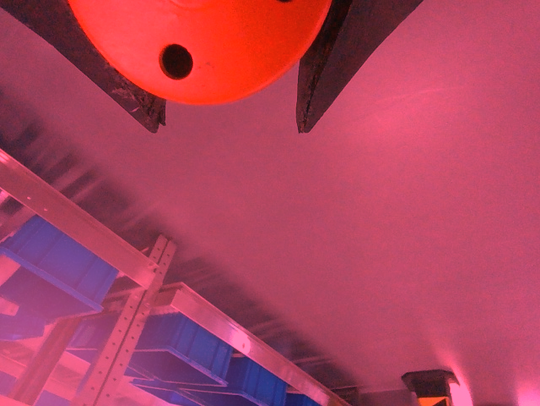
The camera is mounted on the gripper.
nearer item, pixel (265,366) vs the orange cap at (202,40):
The orange cap at (202,40)
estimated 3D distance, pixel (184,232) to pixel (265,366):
76.5 cm
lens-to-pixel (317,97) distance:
8.1 cm
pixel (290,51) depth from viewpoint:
6.5 cm
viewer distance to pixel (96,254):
117.6 cm
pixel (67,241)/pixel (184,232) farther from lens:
Pixel (184,232)
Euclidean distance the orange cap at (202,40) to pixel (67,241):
127.2 cm
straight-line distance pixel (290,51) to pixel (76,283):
125.5 cm
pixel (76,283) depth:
110.4 cm
